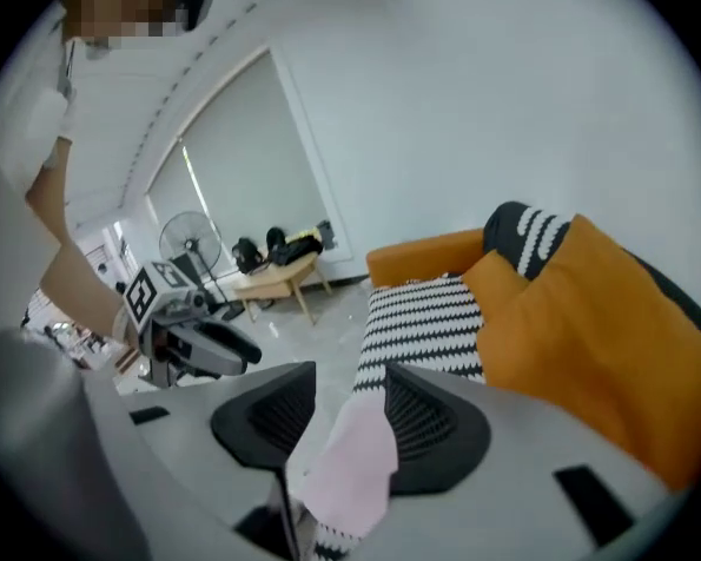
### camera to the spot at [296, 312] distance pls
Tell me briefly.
The camera is separated from the spot at [296, 312] by 1.67 m.

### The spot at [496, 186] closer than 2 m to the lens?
Yes

